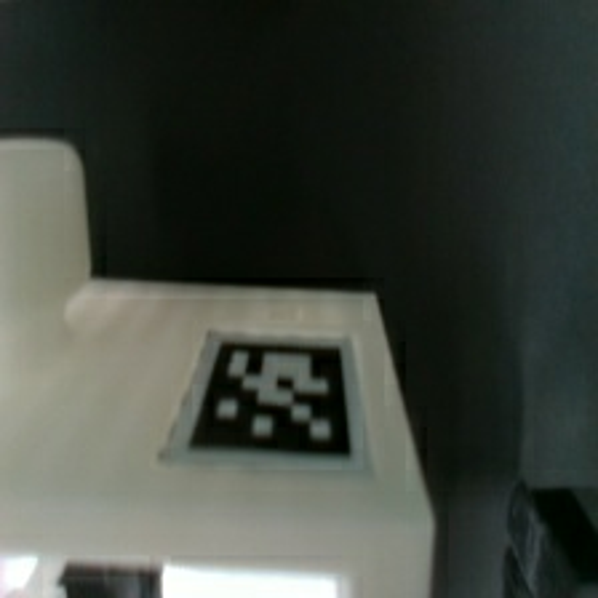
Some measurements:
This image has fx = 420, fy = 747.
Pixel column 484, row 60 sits 3.1 inches from the camera.
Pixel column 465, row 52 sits 3.1 inches from the camera.
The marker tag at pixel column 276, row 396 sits 2.3 inches from the camera.
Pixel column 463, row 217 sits 3.3 inches from the camera.
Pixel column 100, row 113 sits 3.2 inches from the camera.
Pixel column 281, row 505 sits 1.8 inches from the camera.
